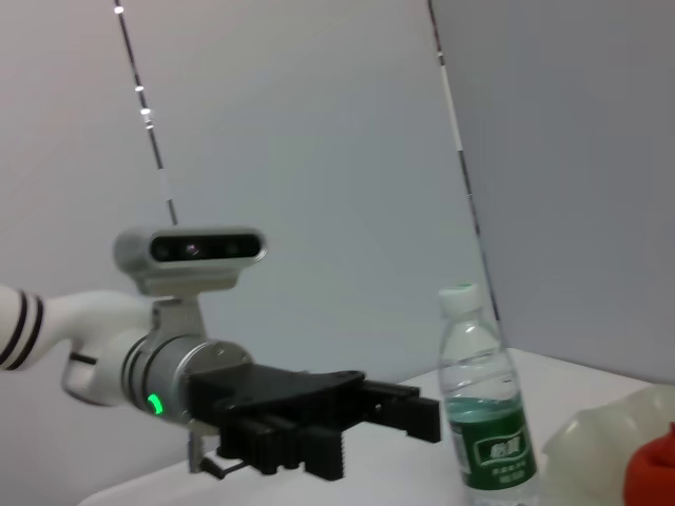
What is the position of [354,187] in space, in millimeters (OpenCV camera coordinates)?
(14, -93, 872)

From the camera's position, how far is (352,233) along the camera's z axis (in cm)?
87.6

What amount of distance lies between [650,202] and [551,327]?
247 millimetres

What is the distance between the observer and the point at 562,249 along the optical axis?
0.76m

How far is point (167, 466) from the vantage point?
2.681 ft

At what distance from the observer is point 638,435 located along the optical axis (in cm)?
49.8

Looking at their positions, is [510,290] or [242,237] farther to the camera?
[510,290]

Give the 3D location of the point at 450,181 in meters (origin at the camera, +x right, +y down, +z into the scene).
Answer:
(0.151, -0.104, 0.907)

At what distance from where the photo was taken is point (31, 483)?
77.2 centimetres

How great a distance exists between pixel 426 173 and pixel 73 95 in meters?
0.46

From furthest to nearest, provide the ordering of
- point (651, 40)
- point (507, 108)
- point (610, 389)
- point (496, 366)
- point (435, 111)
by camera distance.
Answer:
point (435, 111)
point (507, 108)
point (610, 389)
point (651, 40)
point (496, 366)

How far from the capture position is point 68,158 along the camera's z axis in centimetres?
77.6

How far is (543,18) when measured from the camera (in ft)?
2.28

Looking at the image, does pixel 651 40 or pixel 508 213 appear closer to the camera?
pixel 651 40

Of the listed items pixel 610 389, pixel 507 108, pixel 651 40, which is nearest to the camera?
pixel 651 40

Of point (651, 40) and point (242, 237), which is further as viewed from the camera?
point (651, 40)

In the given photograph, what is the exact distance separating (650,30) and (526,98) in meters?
0.19

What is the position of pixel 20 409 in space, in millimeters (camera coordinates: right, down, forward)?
(-385, 184, 765)

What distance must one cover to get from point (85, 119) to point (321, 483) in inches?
19.96

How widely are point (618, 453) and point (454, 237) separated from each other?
462mm

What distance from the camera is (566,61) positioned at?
678mm

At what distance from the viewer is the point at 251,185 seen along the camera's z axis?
837 millimetres

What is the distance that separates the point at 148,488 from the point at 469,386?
0.45m
